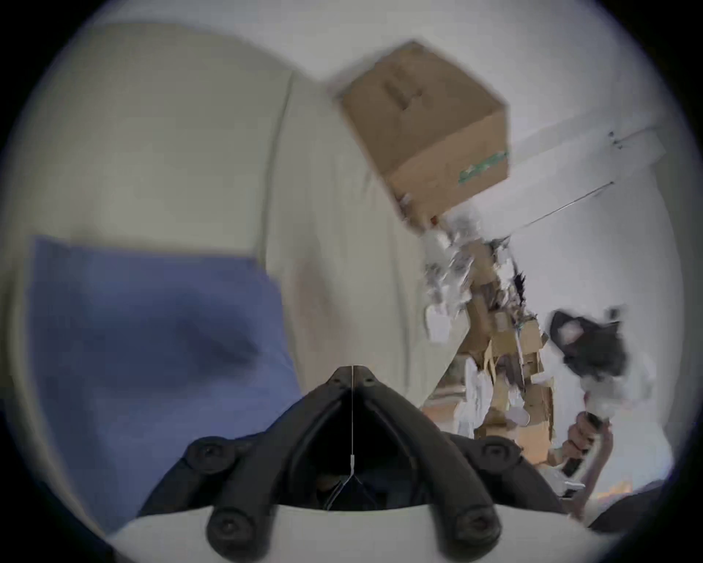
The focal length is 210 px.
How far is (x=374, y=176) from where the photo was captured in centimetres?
60.0

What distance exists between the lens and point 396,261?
1.534ft

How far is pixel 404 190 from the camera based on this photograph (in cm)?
72.0

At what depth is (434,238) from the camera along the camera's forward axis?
707 millimetres

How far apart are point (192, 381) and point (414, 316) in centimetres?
41.1

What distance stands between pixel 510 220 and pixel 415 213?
7.446 feet

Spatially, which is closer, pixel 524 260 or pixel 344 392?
pixel 344 392

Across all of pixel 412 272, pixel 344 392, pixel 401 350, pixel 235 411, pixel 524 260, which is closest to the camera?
pixel 344 392

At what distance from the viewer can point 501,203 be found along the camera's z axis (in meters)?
1.983

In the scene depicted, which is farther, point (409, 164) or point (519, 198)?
point (519, 198)

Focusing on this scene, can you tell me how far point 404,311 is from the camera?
405 mm

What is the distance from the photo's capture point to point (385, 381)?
280 millimetres

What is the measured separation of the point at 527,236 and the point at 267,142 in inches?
128.86

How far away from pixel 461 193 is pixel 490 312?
0.903 m

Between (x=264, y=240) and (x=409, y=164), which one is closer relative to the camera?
(x=264, y=240)

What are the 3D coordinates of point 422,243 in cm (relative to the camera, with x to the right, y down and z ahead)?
(25.5, -14.1, 72.0)

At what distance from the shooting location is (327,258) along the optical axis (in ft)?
0.925

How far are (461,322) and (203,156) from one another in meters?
0.924

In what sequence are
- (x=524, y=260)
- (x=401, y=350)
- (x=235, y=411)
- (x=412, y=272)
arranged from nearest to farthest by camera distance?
(x=235, y=411) < (x=401, y=350) < (x=412, y=272) < (x=524, y=260)

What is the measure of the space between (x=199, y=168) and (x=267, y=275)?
146mm

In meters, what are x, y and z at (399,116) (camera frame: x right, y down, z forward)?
(0.168, -0.584, 0.570)

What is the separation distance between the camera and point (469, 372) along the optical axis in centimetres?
75.7

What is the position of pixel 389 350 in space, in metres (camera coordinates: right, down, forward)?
(0.060, 0.108, 0.317)
